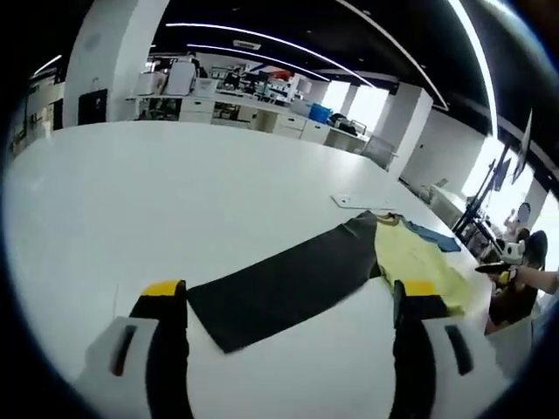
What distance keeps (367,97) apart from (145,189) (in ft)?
20.622

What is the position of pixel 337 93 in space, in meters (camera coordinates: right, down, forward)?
(1.782, -4.003, 5.595)

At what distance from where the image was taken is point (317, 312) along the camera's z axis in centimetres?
22.2

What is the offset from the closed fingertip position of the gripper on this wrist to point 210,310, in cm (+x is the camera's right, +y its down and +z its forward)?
(-8.9, 7.5, 5.5)

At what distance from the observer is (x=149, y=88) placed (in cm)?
138.2

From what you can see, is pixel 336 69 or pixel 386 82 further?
pixel 336 69

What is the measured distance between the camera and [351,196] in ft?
1.776

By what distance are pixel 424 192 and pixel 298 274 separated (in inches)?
127.47

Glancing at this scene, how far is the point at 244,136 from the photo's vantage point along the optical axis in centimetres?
73.0

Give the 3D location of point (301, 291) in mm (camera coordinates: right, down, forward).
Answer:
(19, 121, 240)

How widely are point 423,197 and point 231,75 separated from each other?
6060mm

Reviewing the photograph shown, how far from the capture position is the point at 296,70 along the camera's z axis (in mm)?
5447

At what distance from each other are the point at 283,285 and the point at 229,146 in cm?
51.5

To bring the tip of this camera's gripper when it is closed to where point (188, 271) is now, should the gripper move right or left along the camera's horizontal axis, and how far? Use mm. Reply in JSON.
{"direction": "left", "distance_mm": 136}

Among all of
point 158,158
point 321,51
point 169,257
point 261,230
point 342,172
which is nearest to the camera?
point 169,257

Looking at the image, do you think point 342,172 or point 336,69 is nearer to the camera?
point 342,172

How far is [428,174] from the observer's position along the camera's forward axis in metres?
3.753

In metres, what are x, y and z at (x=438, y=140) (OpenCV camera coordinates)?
(3.923, -1.690, 3.362)

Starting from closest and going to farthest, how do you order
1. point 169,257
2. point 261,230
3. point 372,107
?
point 169,257
point 261,230
point 372,107

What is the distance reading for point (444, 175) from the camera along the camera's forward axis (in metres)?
3.362

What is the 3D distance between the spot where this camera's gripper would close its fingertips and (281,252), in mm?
168

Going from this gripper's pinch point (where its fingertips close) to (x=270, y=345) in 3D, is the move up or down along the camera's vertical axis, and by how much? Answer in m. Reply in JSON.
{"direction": "down", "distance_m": 0.116}

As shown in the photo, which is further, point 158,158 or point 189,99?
point 189,99

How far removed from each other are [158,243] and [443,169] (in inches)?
207.69

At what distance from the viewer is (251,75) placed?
4.799m

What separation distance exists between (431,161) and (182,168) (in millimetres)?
5264

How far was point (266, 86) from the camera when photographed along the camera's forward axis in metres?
5.034
